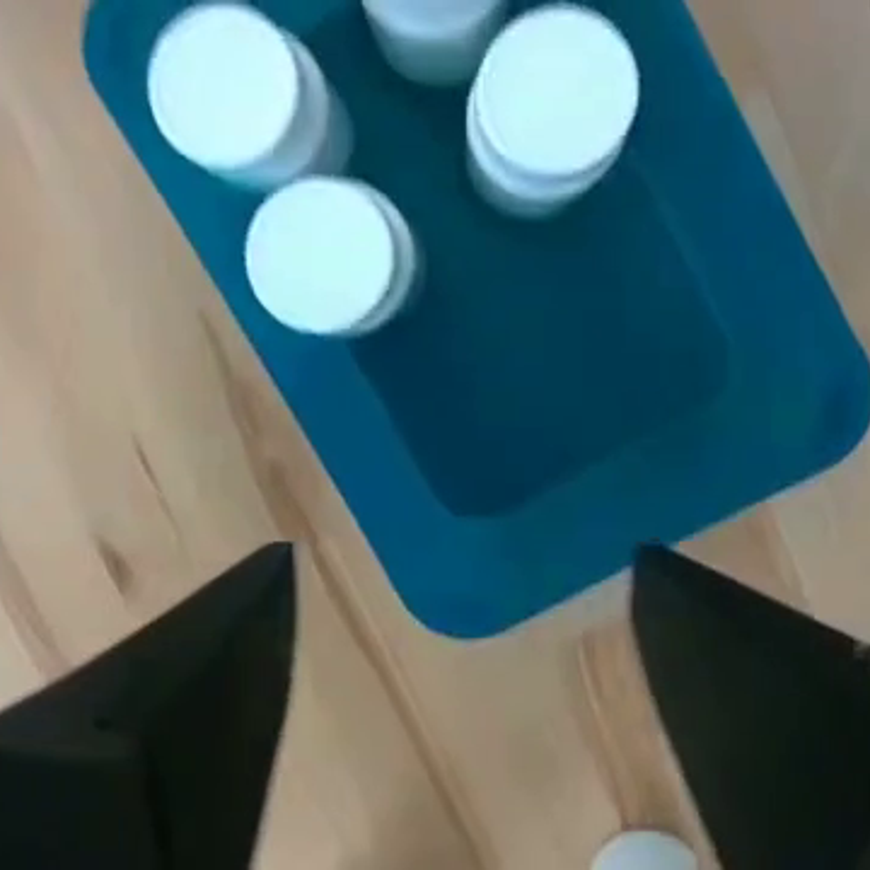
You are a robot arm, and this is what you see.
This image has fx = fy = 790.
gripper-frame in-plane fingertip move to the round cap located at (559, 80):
Right 2.5 centimeters, then up 7.2 centimeters.
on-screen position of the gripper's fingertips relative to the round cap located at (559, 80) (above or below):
Below.
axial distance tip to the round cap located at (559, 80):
9.0 centimeters.
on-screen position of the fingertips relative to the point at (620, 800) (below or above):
Above.
